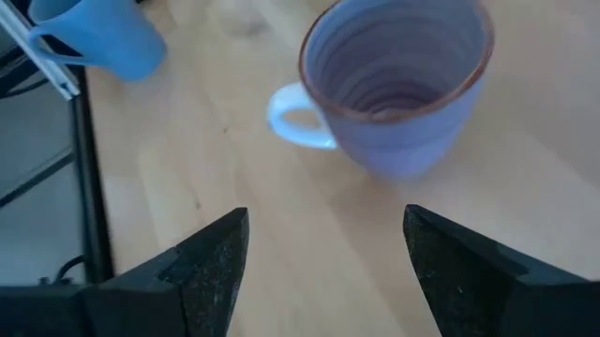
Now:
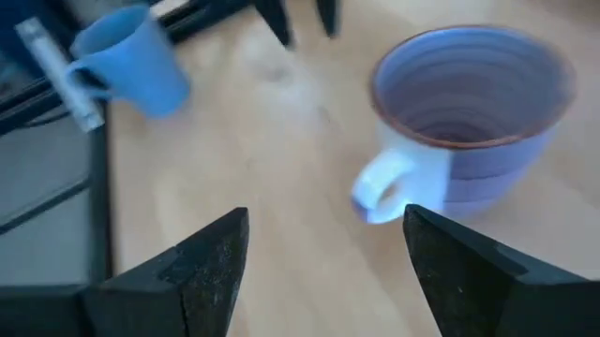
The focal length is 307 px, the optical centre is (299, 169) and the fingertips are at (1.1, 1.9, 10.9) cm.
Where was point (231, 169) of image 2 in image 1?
[207, 135]
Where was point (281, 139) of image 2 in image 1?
[257, 100]
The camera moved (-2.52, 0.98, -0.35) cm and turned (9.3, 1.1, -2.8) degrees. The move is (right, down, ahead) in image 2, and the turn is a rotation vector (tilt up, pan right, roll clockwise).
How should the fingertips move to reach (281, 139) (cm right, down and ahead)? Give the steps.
In image 1: (257, 100)
Lens distortion: small
Without the rotation = (257, 100) rotated by (-9.3, -1.1, 2.8) degrees = (254, 149)
Disparity in x = 254 - 281 = -27 px
Pixels from centre = 254 - 299 = -45 px
Depth = (focal length * move right - pixels from centre * move ahead) / disparity = (307 * (-2.52) - (-45) * (-0.35)) / (-27) = (-773.64 - 15.75) / (-27) = -789.39 / (-27) = 29.2 cm
Right of the camera = (x - centre x) * depth / focal length = (281 - 299) * 29.2 / 307 = -1.7 cm
Down from the camera = (y - centre y) * depth / focal length = (139 - 169) * 29.2 / 307 = -2.9 cm
Offset = (right, down, depth) - fingertips = (-1.7, -2.9, 29.2) - (1.1, 1.9, 10.9) = (-2.8, -4.8, 18.3) cm
Would the fingertips close on that exact spot? no
